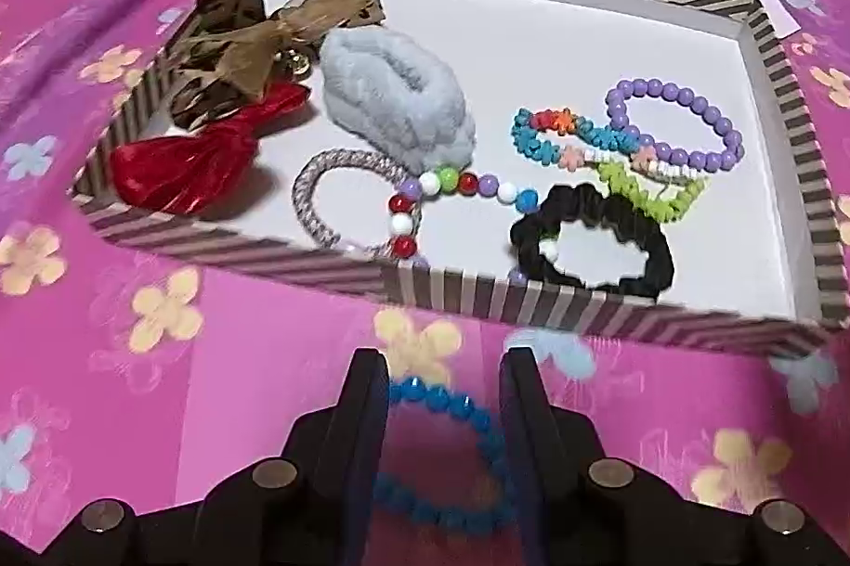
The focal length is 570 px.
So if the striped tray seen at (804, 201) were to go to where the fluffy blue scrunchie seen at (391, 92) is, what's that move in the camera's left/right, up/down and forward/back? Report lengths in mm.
191 mm to the left; 44 mm up; 1 mm back.
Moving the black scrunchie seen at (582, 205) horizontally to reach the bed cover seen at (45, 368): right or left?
Left.
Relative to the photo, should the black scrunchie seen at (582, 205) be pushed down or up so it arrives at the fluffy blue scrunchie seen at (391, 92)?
Up.
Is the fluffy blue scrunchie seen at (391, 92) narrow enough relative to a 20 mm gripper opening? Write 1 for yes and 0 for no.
0
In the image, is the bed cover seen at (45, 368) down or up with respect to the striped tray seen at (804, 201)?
Down.
